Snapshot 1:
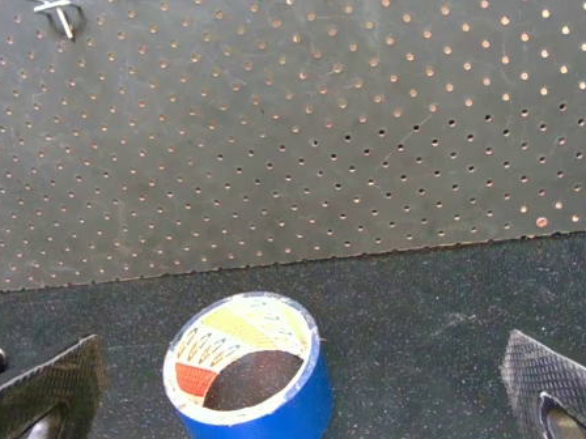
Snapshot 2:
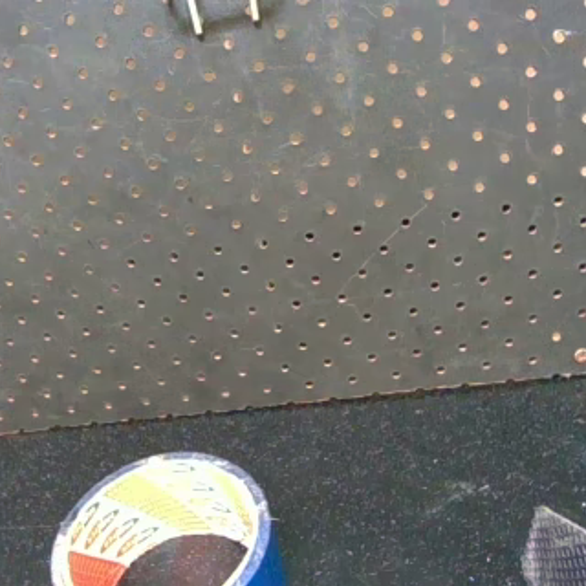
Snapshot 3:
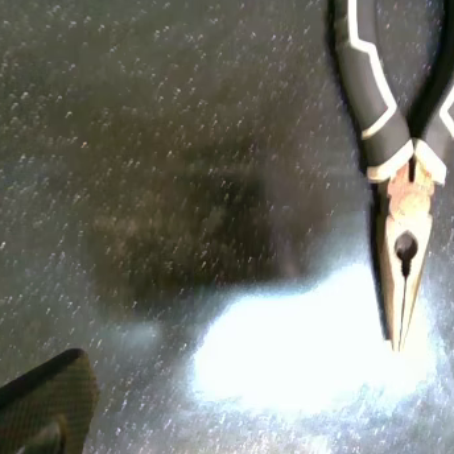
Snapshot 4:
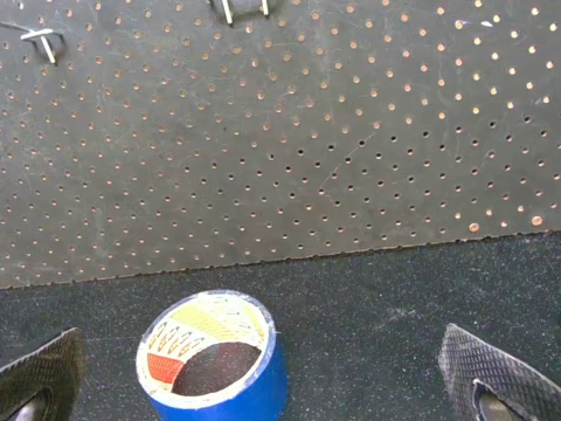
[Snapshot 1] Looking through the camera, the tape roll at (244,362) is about 29 cm away.
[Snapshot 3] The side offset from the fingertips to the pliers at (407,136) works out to 4 cm to the right.
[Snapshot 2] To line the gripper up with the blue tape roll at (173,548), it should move 4 cm to the left and 16 cm down.
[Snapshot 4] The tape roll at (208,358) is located 21 cm from the end effector's fingertips.
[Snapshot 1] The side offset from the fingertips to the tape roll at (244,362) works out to 4 cm to the left.
